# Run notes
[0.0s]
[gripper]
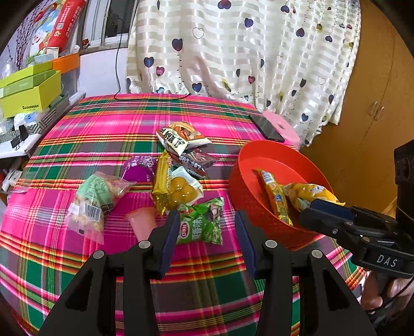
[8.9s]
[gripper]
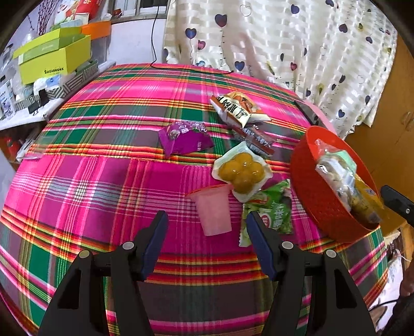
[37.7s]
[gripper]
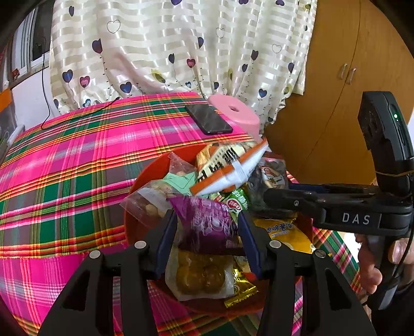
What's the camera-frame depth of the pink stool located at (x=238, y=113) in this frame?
Roughly 0.600 m

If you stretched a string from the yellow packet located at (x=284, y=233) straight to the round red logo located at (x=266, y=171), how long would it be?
Roughly 0.072 m

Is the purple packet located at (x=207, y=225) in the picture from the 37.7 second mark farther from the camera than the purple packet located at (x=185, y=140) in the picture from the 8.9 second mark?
Nope

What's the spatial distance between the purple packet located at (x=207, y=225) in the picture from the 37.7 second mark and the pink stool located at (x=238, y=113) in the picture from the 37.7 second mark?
Roughly 0.574 m

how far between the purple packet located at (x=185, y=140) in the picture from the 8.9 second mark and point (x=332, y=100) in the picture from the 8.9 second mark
Roughly 0.975 m

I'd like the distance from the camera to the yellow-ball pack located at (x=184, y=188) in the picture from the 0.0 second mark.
Roughly 0.231 m

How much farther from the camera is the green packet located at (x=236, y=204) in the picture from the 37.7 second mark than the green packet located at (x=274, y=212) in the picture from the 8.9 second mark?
0.027 m

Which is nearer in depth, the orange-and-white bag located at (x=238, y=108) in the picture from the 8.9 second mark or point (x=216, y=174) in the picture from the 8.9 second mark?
Point (x=216, y=174) in the picture from the 8.9 second mark

